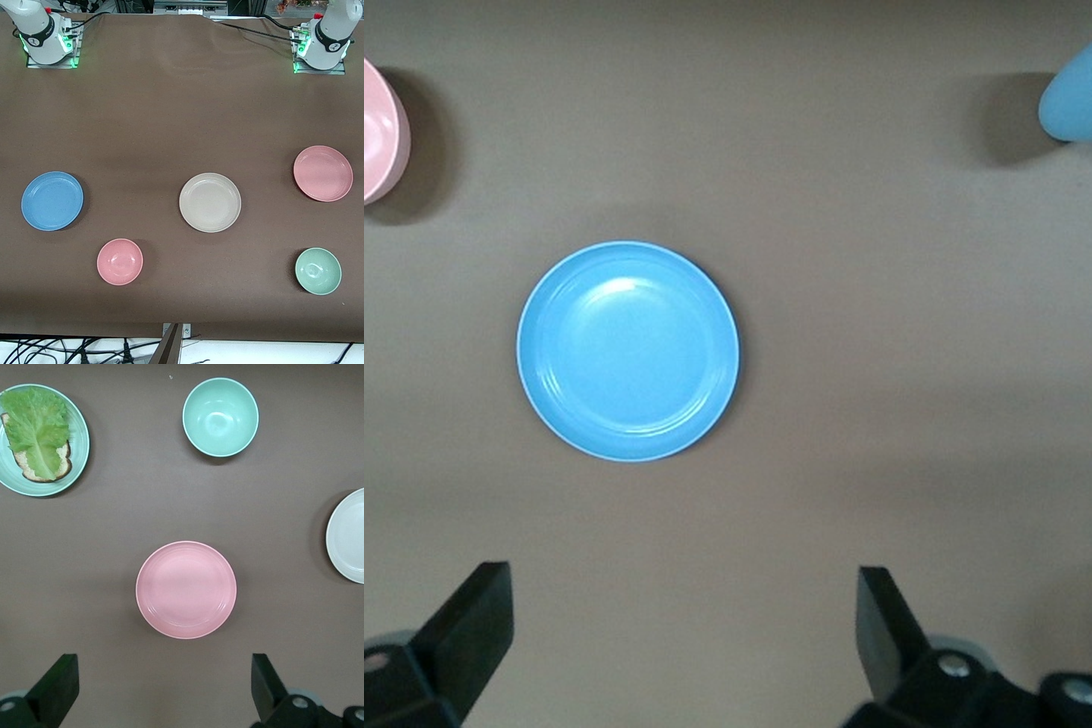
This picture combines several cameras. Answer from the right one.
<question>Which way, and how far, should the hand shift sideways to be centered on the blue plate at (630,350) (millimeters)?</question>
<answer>Maybe 76 millimeters to the left.</answer>
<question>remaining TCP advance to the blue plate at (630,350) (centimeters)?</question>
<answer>38.0 centimeters in the pointing direction.</answer>
